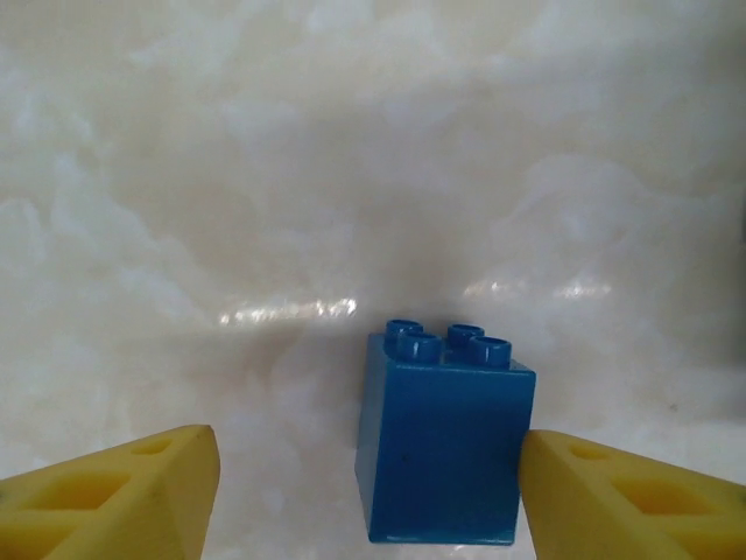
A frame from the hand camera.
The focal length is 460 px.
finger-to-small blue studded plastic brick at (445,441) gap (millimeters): 17
